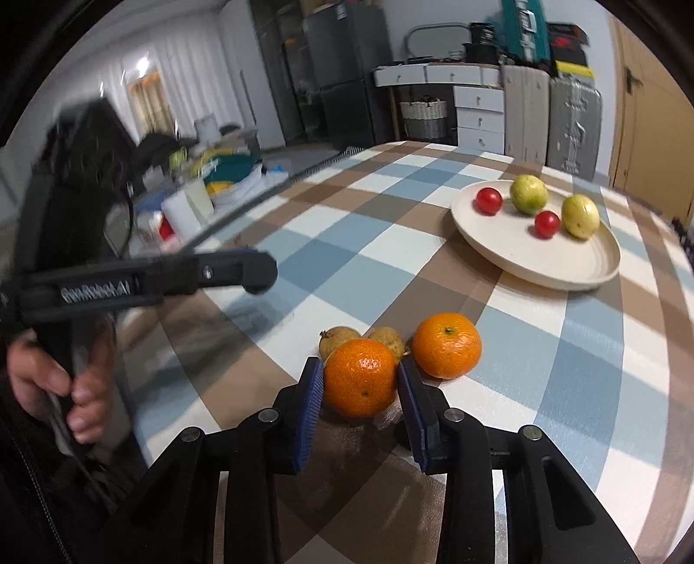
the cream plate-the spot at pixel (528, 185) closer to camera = cream plate
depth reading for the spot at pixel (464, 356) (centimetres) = 13.8
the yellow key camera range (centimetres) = Not in view.
